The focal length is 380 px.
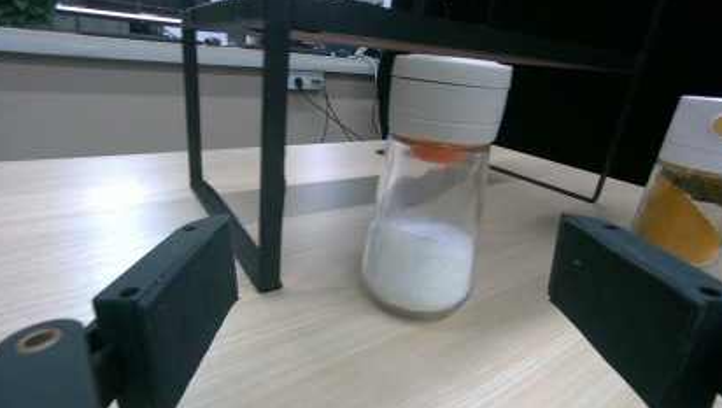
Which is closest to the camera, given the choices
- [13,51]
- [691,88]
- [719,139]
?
[719,139]

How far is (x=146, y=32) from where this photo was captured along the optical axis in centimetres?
154.0

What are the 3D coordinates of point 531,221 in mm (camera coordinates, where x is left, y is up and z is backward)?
(-185, -19, -411)

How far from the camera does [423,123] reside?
192 mm

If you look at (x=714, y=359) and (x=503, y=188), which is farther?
(x=503, y=188)

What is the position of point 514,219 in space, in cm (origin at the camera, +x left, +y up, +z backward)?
(-16.6, -1.7, -41.2)

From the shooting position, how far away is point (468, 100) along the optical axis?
183mm

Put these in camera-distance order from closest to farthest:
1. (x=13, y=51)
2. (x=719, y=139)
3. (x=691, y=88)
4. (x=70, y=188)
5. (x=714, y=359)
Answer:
1. (x=714, y=359)
2. (x=719, y=139)
3. (x=70, y=188)
4. (x=691, y=88)
5. (x=13, y=51)

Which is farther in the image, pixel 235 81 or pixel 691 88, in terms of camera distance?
pixel 235 81

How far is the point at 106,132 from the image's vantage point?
1299 mm

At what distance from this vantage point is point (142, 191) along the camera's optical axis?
401mm

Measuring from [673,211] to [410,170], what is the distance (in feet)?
0.864

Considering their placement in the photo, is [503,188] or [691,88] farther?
[691,88]

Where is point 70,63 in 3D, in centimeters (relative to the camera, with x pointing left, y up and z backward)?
(90.2, 43.6, -117.4)

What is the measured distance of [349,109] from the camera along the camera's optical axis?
2.048 meters

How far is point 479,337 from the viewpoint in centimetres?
22.4

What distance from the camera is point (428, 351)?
8.21 inches

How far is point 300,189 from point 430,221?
253 mm

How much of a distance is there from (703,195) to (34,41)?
1536mm

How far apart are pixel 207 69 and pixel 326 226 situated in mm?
1285

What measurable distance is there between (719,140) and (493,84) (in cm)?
24.1

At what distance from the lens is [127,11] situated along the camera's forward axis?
4.810 feet

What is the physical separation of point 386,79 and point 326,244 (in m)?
1.682
